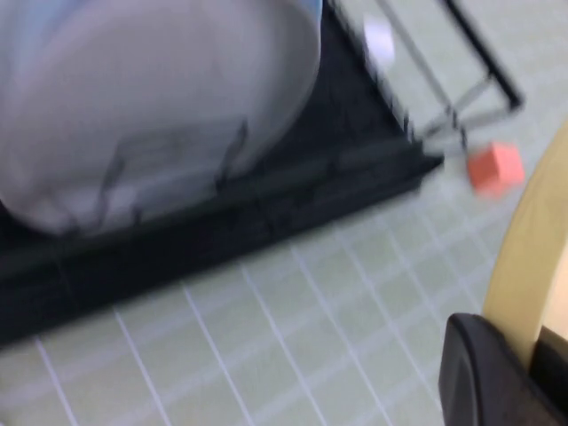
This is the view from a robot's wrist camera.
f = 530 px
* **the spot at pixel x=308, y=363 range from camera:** 41.9 cm.
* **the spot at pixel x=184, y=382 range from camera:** 37.1 cm.
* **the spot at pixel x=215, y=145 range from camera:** 37.0 cm.
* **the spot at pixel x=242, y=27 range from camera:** 29.4 cm.
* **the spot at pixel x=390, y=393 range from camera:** 43.7 cm.
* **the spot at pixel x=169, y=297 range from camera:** 39.4 cm.
